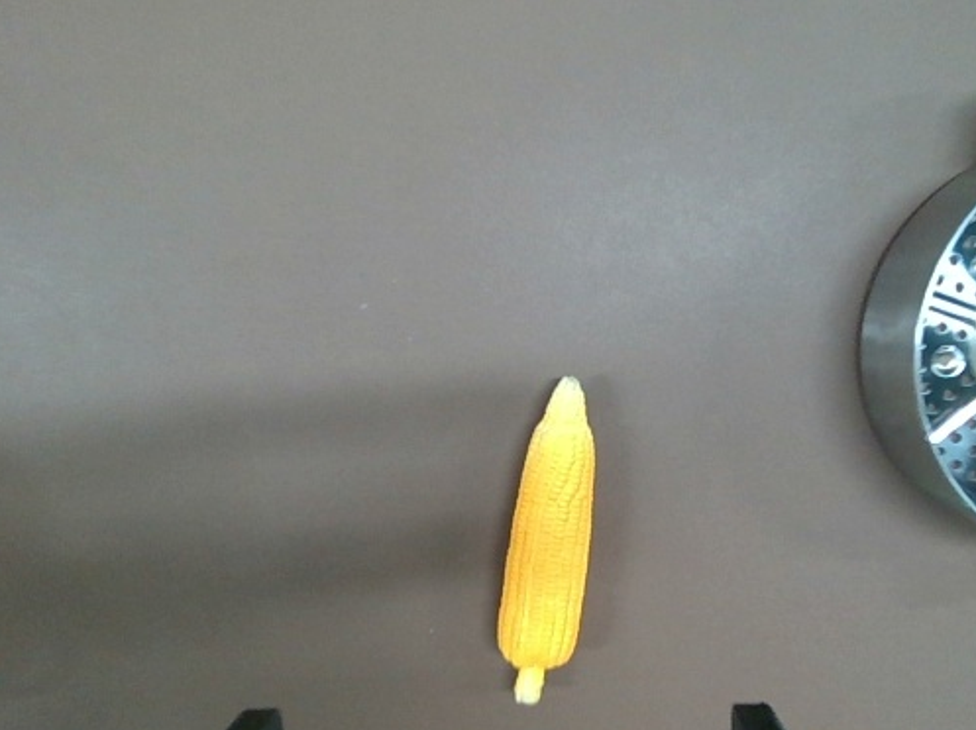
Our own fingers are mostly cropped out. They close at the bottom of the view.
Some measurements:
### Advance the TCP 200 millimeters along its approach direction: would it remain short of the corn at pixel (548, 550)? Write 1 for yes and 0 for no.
1

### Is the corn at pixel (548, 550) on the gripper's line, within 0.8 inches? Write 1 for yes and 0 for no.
0

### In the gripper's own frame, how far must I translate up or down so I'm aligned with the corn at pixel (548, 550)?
down 38 millimeters

